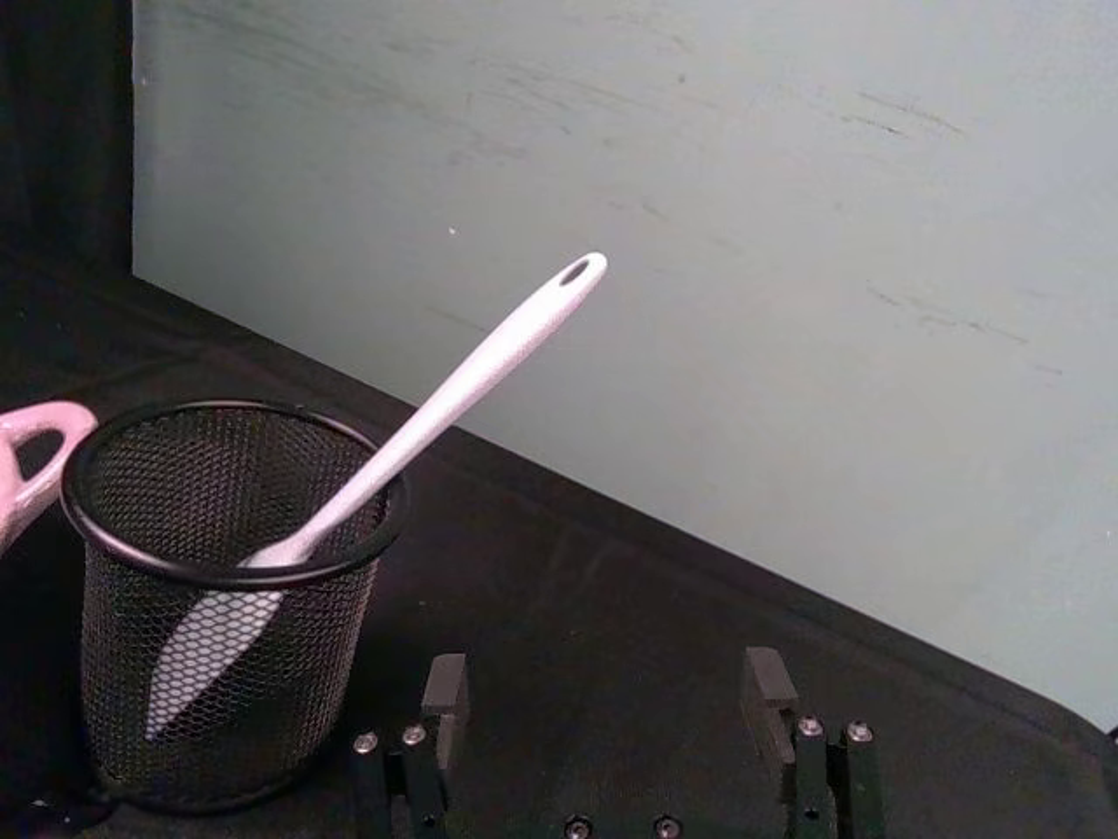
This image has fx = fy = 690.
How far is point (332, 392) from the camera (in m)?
0.437
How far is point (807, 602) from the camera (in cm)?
41.3
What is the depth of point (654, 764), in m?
0.294
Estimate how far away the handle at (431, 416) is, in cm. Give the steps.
Real size ≈ 13.2 cm
Opposite edges: (299, 540), (603, 256)
Size in pixels = √((603 − 299)² + (540 − 256)²) = 416 px
Distance from the camera = focal length × real size / size in pixels = 690 × 13.2 / 416 = 21.9 cm
